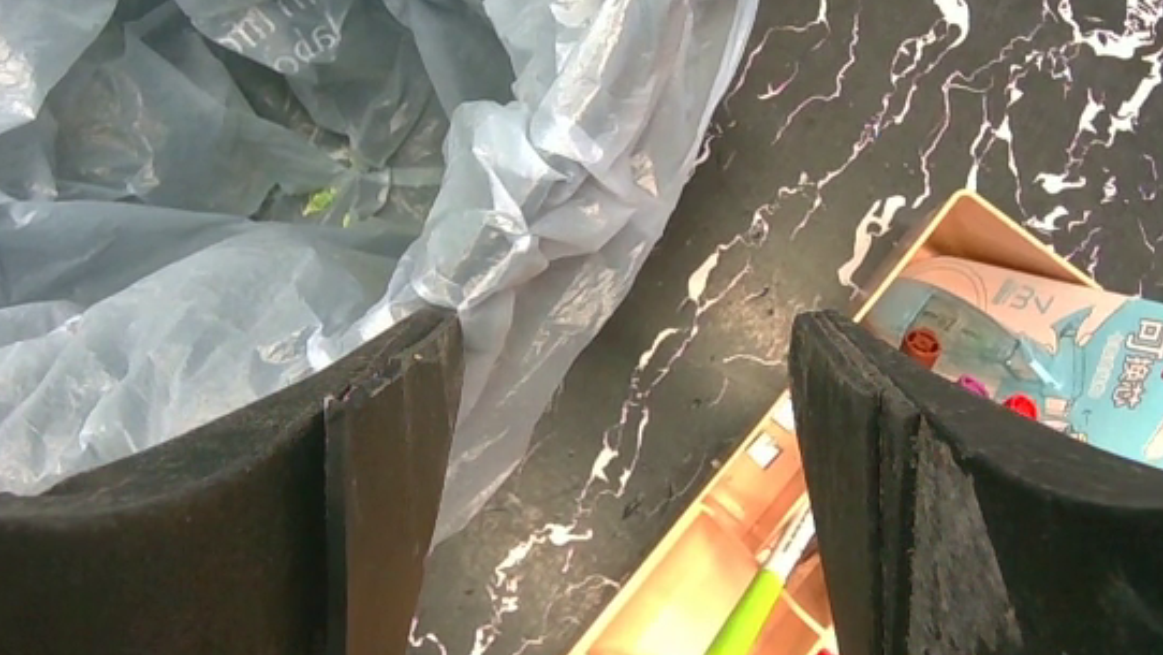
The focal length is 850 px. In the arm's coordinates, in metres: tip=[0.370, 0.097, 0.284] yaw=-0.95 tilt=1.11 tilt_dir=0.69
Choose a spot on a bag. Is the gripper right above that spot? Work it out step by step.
Bag: pixel (280, 20)
Going straight down, the gripper lands at: (612, 324)
Gap right in the image ≈ -0.138 m
Gap up in the image ≈ 0.123 m
Image right, in the arm's axes = (cos(yaw), sin(yaw)) = (cos(-0.95), sin(-0.95)) = (0.582, -0.813)
Image up, in the arm's axes = (-sin(yaw), cos(yaw)) = (0.813, 0.582)
Move = gap right · image right + gap up · image up = -0.138 · (0.582, -0.813) + 0.123 · (0.813, 0.582) = (0.020, 0.184) m
Goal = tip + move = (0.370, 0.097) + (0.020, 0.184) = (0.390, 0.281) m
Distance to move = √(0.020² + 0.184²) = 0.185 m
Lined up (within 0.02 m)? 0.185 ≥ 0.02, so no
